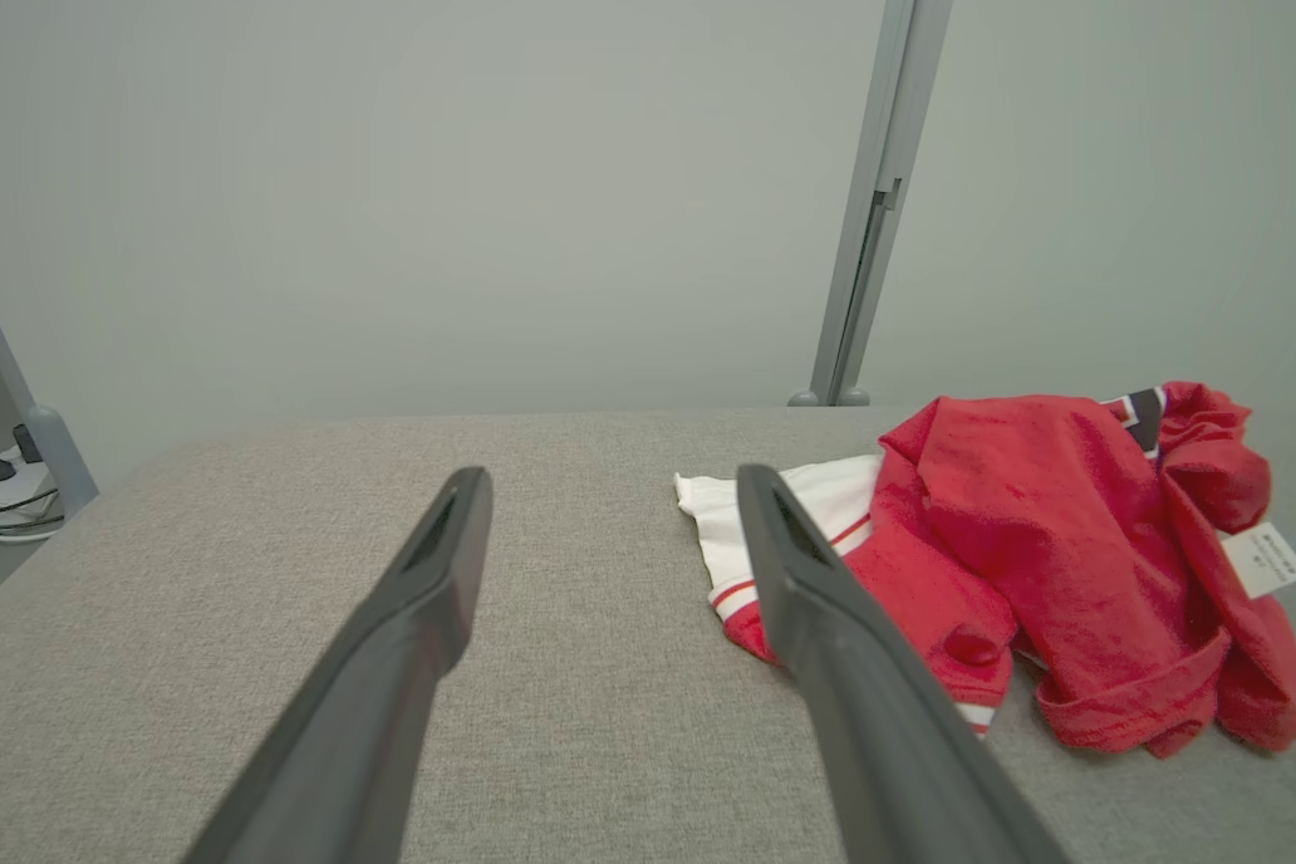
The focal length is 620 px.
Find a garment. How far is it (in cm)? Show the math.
Pixel: (1051, 497)
Edge pixels: (1057, 397), (1080, 745)
Apparent span = √((1080 - 1057)² + (745 - 397)²) = 349 px
Actual span ≈ 15.0 cm
Distance from the camera = focal length × actual span / apparent span = 620 × 15.0 / 349 = 26.6 cm
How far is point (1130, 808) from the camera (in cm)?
22.3
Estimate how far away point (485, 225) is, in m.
0.668
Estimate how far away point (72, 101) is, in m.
0.560
